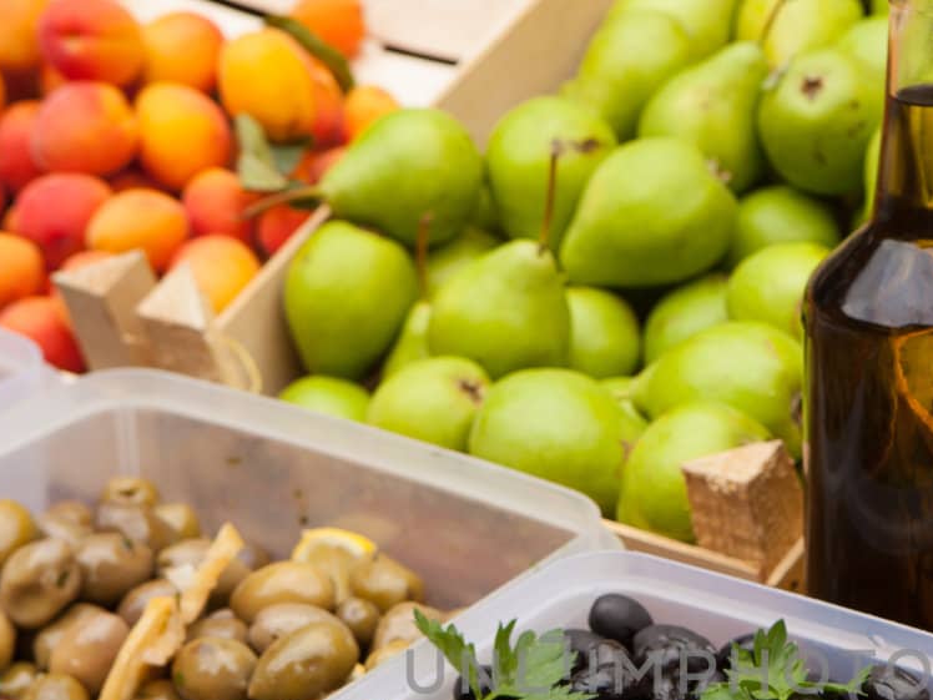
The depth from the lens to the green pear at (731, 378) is 0.954 m.
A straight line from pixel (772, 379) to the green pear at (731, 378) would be 0.014 m long.
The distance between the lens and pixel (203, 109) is 1.181 m.
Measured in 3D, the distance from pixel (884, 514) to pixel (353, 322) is 0.315 m.
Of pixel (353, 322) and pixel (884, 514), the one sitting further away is pixel (353, 322).
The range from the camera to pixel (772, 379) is 0.951 m.
